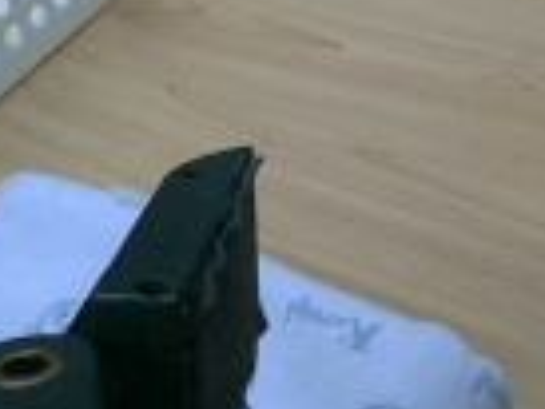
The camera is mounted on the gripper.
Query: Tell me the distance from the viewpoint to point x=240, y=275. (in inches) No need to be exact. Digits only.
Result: 4
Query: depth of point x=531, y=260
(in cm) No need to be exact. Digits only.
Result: 28
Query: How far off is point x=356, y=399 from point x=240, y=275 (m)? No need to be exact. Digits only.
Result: 0.13
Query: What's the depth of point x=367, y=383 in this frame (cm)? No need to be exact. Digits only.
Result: 21
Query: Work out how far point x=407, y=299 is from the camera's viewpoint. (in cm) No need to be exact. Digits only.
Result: 27
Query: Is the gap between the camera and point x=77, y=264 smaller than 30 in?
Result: Yes
